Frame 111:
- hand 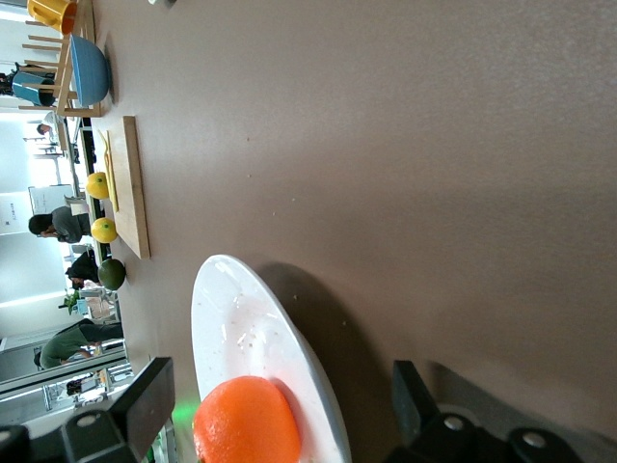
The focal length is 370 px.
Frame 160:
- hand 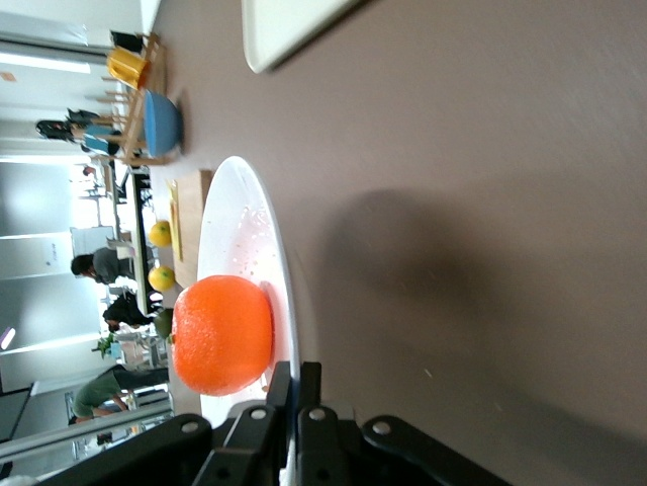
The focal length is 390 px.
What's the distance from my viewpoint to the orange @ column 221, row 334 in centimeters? 20.2
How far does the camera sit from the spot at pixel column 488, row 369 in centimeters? 20.0
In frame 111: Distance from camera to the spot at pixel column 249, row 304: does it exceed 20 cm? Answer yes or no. Yes
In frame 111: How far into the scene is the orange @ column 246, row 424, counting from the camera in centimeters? 21.5
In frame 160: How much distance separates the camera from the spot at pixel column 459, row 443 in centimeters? 22.1
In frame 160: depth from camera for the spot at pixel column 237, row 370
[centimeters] 20.4
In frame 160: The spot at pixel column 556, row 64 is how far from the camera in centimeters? 15.8
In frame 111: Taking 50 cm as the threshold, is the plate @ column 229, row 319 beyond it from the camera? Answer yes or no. No
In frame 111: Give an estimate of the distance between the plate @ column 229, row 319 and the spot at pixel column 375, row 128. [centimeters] 20.0
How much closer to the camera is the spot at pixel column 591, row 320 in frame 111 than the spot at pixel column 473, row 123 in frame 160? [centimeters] 9.6
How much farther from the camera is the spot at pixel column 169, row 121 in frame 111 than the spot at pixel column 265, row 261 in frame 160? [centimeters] 18.3
